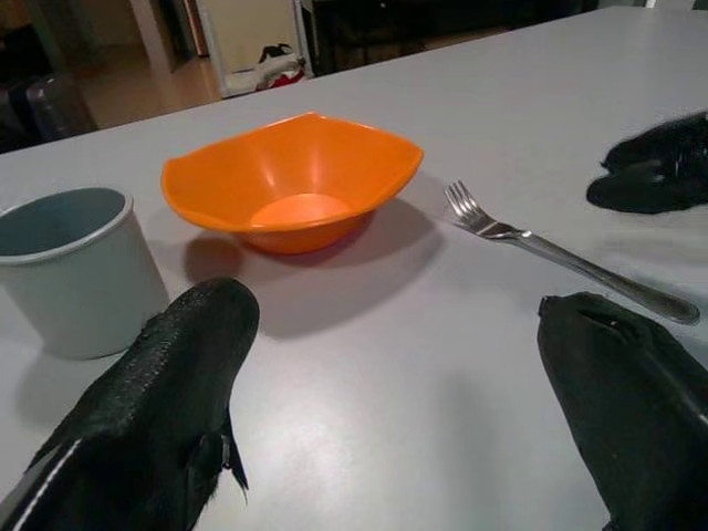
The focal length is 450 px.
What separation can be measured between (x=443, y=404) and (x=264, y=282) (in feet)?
0.483

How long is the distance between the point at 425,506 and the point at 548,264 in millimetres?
182

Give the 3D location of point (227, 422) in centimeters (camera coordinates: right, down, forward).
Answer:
(-2.5, 2.9, 8.7)

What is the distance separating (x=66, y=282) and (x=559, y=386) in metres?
0.231

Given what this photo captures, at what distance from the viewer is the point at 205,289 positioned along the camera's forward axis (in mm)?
84

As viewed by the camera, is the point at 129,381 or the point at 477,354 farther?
the point at 477,354

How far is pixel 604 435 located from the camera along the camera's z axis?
0.249 ft

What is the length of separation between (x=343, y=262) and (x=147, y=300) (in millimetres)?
128

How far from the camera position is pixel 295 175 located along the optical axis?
39.4 cm

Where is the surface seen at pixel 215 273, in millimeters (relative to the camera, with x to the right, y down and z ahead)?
(-100, 3, 319)

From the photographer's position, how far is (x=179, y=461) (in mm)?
67

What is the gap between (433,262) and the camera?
31.3 cm

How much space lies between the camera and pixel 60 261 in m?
0.219

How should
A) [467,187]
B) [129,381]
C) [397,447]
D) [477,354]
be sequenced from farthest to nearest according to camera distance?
[467,187] > [477,354] > [397,447] > [129,381]

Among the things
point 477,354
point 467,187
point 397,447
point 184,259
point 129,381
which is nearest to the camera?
point 129,381

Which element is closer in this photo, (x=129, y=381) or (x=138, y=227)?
(x=129, y=381)

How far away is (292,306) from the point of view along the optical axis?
0.947ft

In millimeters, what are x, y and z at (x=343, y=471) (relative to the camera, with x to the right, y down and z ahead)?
(-7, 89, 199)

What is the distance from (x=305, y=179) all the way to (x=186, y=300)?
12.81 inches

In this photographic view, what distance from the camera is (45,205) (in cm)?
26.9

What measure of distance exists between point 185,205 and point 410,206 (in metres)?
0.174

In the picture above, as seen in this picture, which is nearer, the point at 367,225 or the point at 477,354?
the point at 477,354

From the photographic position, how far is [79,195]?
0.273 meters
